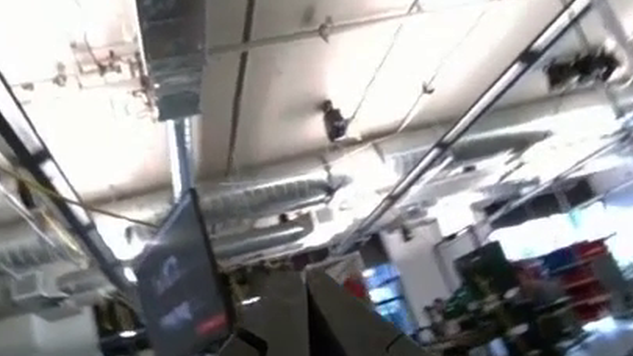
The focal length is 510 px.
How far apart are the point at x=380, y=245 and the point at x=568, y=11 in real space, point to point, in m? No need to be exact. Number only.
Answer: 3.12
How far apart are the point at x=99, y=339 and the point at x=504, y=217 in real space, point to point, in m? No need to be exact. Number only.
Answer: 4.54
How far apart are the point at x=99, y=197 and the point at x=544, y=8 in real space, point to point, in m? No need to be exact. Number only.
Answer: 3.98
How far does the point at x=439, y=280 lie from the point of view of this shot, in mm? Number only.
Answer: 5463
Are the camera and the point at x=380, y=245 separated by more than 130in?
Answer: yes
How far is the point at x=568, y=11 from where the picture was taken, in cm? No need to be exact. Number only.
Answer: 305
